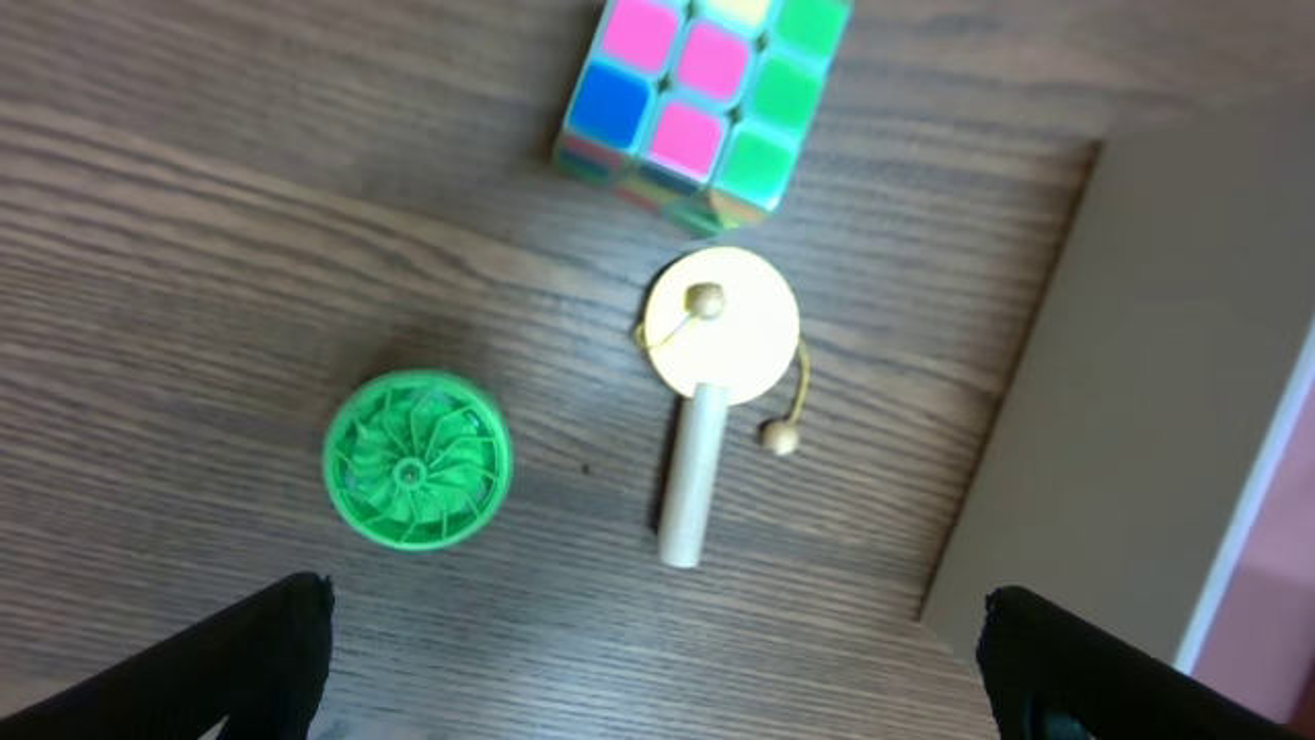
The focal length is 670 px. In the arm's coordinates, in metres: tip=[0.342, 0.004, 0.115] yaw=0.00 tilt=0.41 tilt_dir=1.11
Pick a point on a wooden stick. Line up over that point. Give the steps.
Wooden stick: pixel (716, 350)
Where the gripper would land: (585, 440)
Error right in the picture ≈ 0.041 m
Error up in the picture ≈ 0.030 m
Picture right, in the arm's axes = (cos(yaw), sin(yaw)) = (cos(0.00), sin(0.00)) = (1.000, 0.000)
Picture up, in the arm's axes = (-sin(yaw), cos(yaw)) = (0.000, 1.000)
Move = error right × picture right + error up × picture up = 0.041 × (1.000, 0.000) + 0.030 × (0.000, 1.000) = (0.041, 0.030) m
New position = tip + move = (0.342, 0.004) + (0.041, 0.030) = (0.383, 0.034) m
Length of the move = √(0.041² + 0.030²) = 0.051 m
Lined up before the move (within 0.02 m)? 0.051 ≥ 0.02, so no
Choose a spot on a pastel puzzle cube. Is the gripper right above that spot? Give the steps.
Pastel puzzle cube: pixel (703, 99)
Where the gripper would land: (585, 440)
Error right in the picture ≈ 0.024 m
Error up in the picture ≈ 0.092 m
Picture right, in the arm's axes = (cos(yaw), sin(yaw)) = (cos(0.00), sin(0.00)) = (1.000, 0.000)
Picture up, in the arm's axes = (-sin(yaw), cos(yaw)) = (0.000, 1.000)
Move = error right × picture right + error up × picture up = 0.024 × (1.000, 0.000) + 0.092 × (0.000, 1.000) = (0.024, 0.092) m
New position = tip + move = (0.342, 0.004) + (0.024, 0.092) = (0.366, 0.096) m
Length of the move = √(0.024² + 0.092²) = 0.095 m
Lined up (within 0.02 m)? 0.095 ≥ 0.02, so no
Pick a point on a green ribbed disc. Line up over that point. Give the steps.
Green ribbed disc: pixel (418, 459)
Where the gripper would land: (585, 440)
Error right in the picture ≈ -0.046 m
Error up in the picture ≈ 0.003 m
Picture right, in the arm's axes = (cos(yaw), sin(yaw)) = (cos(0.00), sin(0.00)) = (1.000, 0.000)
Picture up, in the arm's axes = (-sin(yaw), cos(yaw)) = (0.000, 1.000)
Move = error right × picture right + error up × picture up = -0.046 × (1.000, 0.000) + 0.003 × (0.000, 1.000) = (-0.046, 0.003) m
New position = tip + move = (0.342, 0.004) + (-0.046, 0.003) = (0.296, 0.007) m
Length of the move = √((-0.046)² + 0.003²) = 0.046 m
Lined up before the move (within 0.02 m)? 0.046 ≥ 0.02, so no
